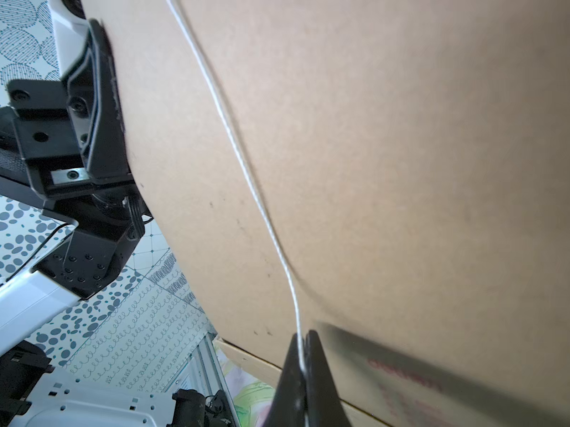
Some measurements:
What's the extra depth of the spot at (259, 327) beyond the spot at (279, 214), in meters? -> approx. 0.07 meters
Is the spot at (400, 60) nearer to the camera than the spot at (219, 393), or the other way round? -> the spot at (400, 60)
depth from camera for the spot at (230, 152)
Answer in meters. -> approx. 0.09 meters
What's the depth to the spot at (441, 400), in meters? -> approx. 0.08 meters
Camera-to-spot at (149, 89) range, in meters? -> approx. 0.10 meters
